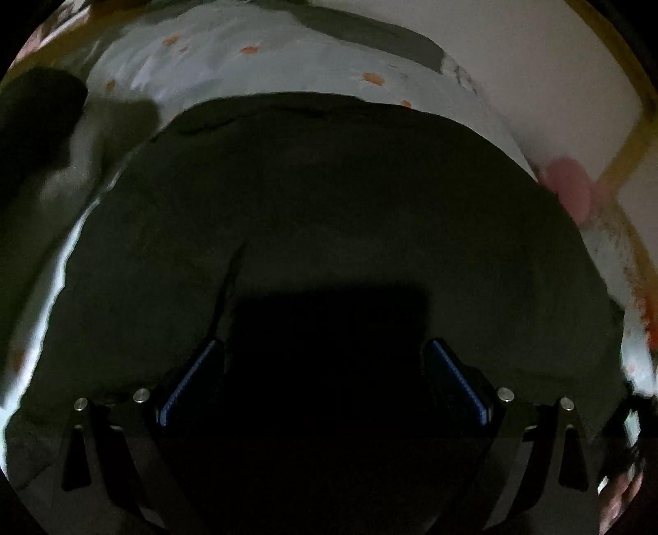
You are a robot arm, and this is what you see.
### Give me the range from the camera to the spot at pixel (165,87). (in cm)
The camera is 19.5 centimetres from the spot at pixel (165,87).

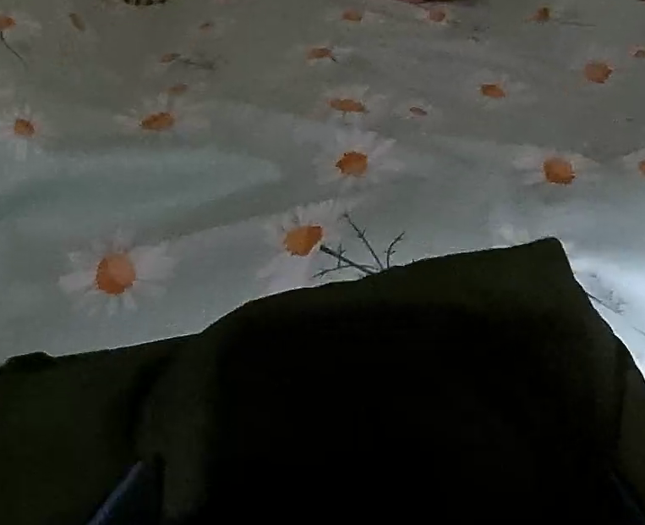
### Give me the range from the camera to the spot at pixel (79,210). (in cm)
The camera is 24.8 centimetres from the spot at pixel (79,210).

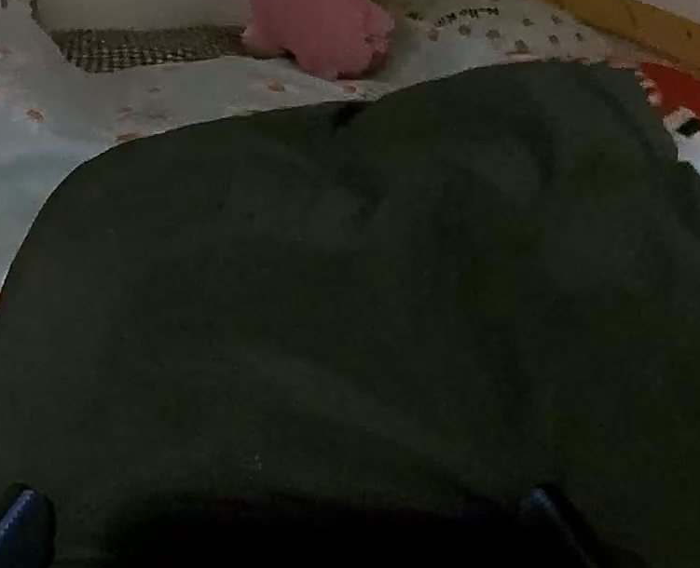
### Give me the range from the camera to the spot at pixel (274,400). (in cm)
The camera is 13.2 centimetres from the spot at pixel (274,400).

